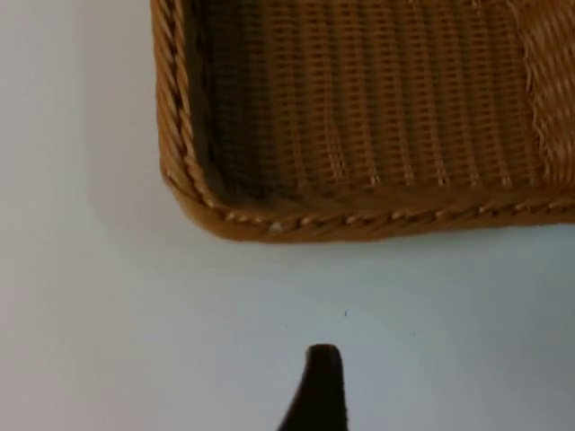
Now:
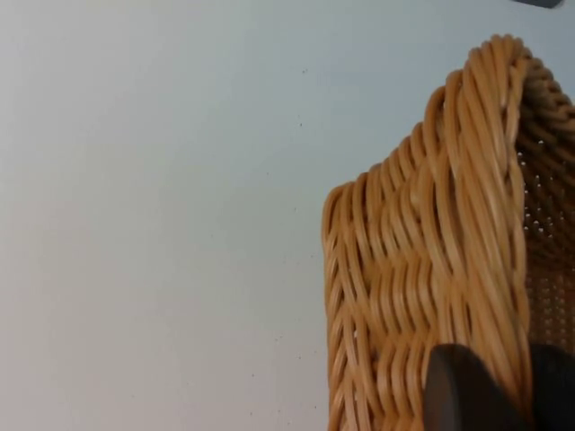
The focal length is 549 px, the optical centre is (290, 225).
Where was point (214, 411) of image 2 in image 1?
[102, 135]
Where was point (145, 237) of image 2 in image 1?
out of view
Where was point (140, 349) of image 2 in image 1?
[17, 98]
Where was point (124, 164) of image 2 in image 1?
out of view
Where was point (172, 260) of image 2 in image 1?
[24, 17]
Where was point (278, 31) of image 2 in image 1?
out of view
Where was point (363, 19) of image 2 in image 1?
out of view
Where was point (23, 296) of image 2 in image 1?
out of view
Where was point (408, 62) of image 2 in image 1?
out of view
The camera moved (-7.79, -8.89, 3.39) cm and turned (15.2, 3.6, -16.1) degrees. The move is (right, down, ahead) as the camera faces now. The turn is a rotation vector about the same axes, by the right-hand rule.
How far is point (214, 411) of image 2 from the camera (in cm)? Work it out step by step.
In image 1: (102, 135)
Lens distortion: small
With the camera's turn undone = (102, 135) rotated by (-15.2, -3.6, 16.1) degrees = (80, 226)
Disparity in y = 226 - 411 = -185 px
Pixels from centre = 226 - 225 = 1 px
Depth = (focal length * move down - pixels from centre * move ahead) / disparity = (549 * (-8.89) - 1 * 3.39) / (-185) = (-4880.61 - 3.39) / (-185) = -4884 / (-185) = 26.4 cm
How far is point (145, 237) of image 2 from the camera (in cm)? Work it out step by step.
In image 1: out of view, so can't triangulate
Depth by eye ~ 28.4 cm
